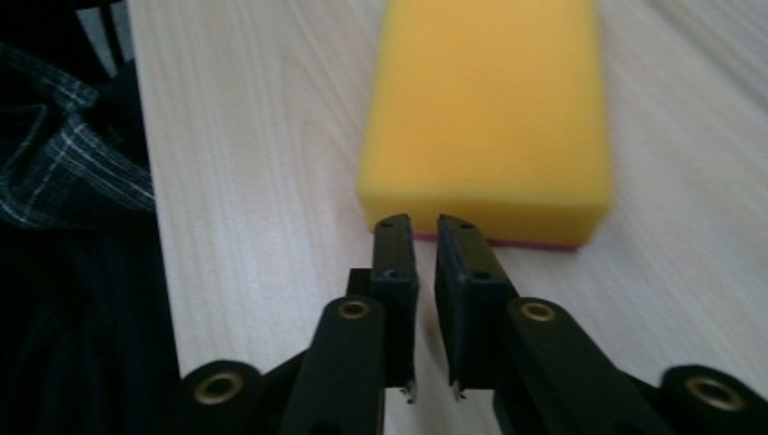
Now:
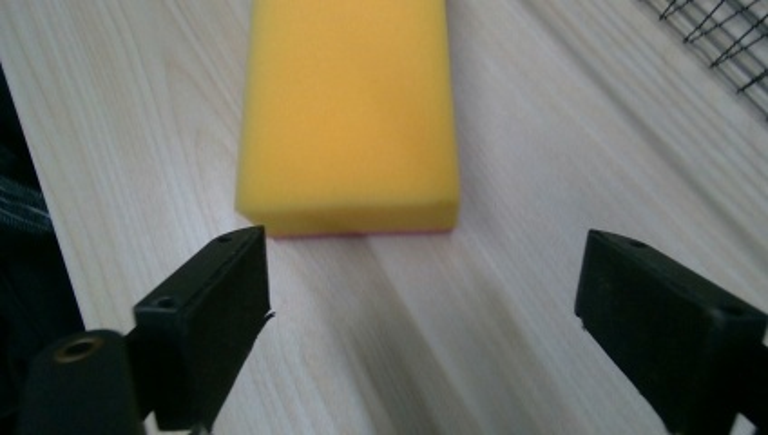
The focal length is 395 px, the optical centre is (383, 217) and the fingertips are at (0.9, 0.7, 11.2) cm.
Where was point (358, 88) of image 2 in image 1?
[496, 81]
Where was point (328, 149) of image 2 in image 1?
[460, 139]
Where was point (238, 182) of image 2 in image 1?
[357, 164]
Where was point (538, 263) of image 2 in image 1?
[689, 300]
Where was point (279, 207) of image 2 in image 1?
[401, 193]
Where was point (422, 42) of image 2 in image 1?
[570, 40]
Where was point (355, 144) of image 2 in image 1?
[492, 135]
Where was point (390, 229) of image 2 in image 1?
[513, 237]
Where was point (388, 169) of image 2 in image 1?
[528, 164]
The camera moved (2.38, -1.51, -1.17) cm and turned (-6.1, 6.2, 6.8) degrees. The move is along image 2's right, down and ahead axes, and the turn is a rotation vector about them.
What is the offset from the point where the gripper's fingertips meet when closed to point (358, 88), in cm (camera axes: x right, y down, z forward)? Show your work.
In image 1: (496, 81)
Lens distortion: small
With the camera's turn undone = (496, 81) rotated by (6.1, -6.2, -6.8) degrees = (435, 25)
Shift in x = 435 - 358 = 77 px
Pixels from centre = 435 - 383 = 52 px
Depth = (focal length * move right - pixels from centre * move ahead) / shift = (395 * 2.38 - 52 * (-1.17)) / 77 = (940.1 - (-60.84)) / 77 = 1000.94 / 77 = 13.0 cm
Right of the camera = (x - centre x) * depth / focal length = (358 - 383) * 13.0 / 395 = -0.8 cm
Down from the camera = (y - centre y) * depth / focal length = (88 - 217) * 13.0 / 395 = -4.2 cm
Offset = (right, down, depth) - fingertips = (-0.8, -4.2, 13.0) - (0.9, 0.7, 11.2) = (-1.7, -4.9, 1.8) cm
Is that point where the fingertips would close? no
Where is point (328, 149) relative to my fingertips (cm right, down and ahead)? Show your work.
In image 1: (460, 139)
Lens distortion: small
With the camera's turn undone = (460, 139) rotated by (6.1, -6.2, -6.8) degrees = (406, 89)
Shift in x = 406 - 328 = 78 px
Pixels from centre = 406 - 383 = 23 px
Depth = (focal length * move right - pixels from centre * move ahead) / shift = (395 * 2.38 - 23 * (-1.17)) / 78 = (940.1 - (-26.91)) / 78 = 967.01 / 78 = 12.4 cm
Right of the camera = (x - centre x) * depth / focal length = (328 - 383) * 12.4 / 395 = -1.7 cm
Down from the camera = (y - centre y) * depth / focal length = (149 - 217) * 12.4 / 395 = -2.1 cm
Offset = (right, down, depth) - fingertips = (-1.7, -2.1, 12.4) - (0.9, 0.7, 11.2) = (-2.6, -2.8, 1.2) cm
Is that point where the fingertips would close? no
